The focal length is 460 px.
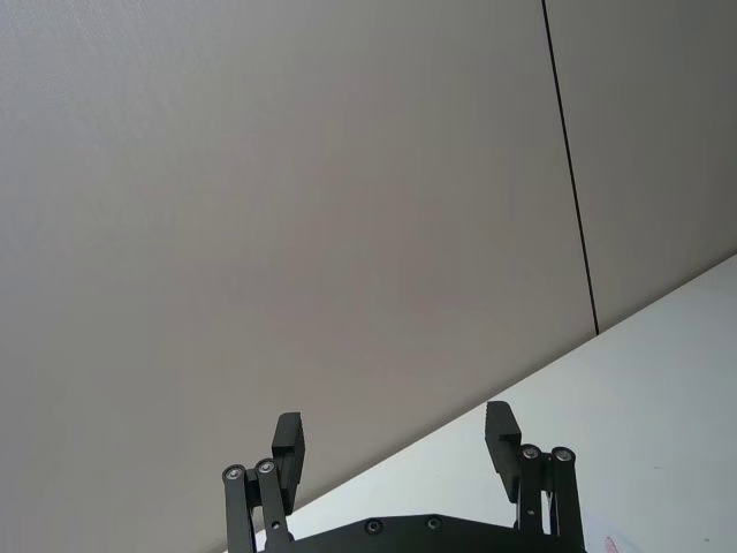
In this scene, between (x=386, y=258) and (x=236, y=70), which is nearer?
(x=236, y=70)

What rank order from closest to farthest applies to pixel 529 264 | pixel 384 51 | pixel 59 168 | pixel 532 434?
1. pixel 59 168
2. pixel 384 51
3. pixel 532 434
4. pixel 529 264

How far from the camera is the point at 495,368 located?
1.597 ft

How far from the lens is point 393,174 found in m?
0.404

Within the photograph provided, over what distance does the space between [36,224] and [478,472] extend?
0.388 meters

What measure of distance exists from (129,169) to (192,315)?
11.6 cm

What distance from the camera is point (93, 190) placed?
31.4cm

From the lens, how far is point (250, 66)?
0.342 meters

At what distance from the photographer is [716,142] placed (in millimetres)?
566

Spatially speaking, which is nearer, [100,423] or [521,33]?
[100,423]

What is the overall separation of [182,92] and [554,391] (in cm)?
43.1

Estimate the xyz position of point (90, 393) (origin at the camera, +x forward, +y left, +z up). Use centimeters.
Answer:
(33.2, 20.7, -9.2)

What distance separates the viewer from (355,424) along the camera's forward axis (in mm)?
426

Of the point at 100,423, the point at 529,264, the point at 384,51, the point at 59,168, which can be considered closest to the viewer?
the point at 59,168

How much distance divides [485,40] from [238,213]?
0.277 m

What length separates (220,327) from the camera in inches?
14.30

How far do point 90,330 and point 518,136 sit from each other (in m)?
0.412

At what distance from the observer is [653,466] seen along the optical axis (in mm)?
344

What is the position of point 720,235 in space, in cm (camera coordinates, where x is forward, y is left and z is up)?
(60.2, -46.9, 4.6)

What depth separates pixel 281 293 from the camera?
1.244ft

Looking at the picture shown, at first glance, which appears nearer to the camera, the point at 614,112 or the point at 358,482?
the point at 358,482

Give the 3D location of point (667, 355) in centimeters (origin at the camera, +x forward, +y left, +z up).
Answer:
(46.3, -30.6, -8.8)

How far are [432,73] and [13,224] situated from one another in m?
0.343
